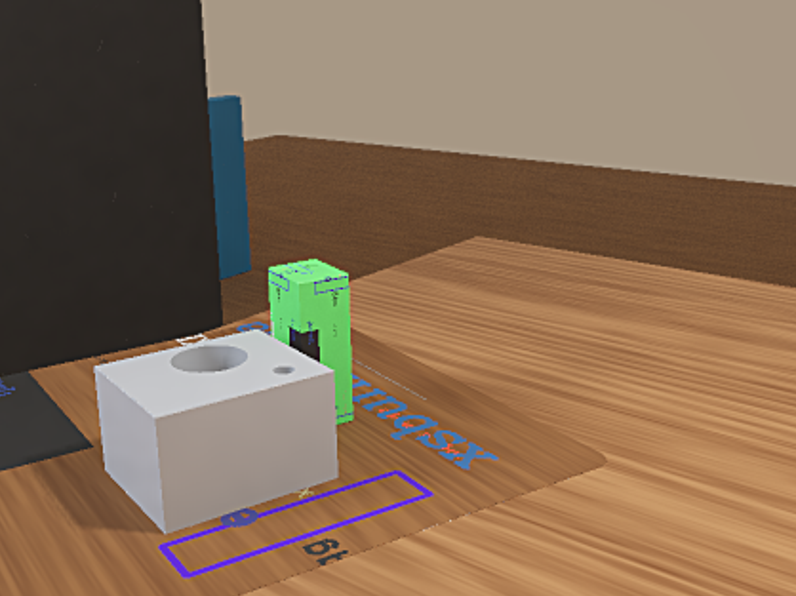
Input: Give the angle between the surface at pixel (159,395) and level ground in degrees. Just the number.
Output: 0
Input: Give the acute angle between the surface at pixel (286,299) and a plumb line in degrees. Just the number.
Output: 0
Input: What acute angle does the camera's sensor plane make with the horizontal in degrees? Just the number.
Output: 73
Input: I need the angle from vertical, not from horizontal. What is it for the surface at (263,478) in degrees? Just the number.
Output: 0
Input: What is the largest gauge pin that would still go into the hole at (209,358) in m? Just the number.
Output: 0.04
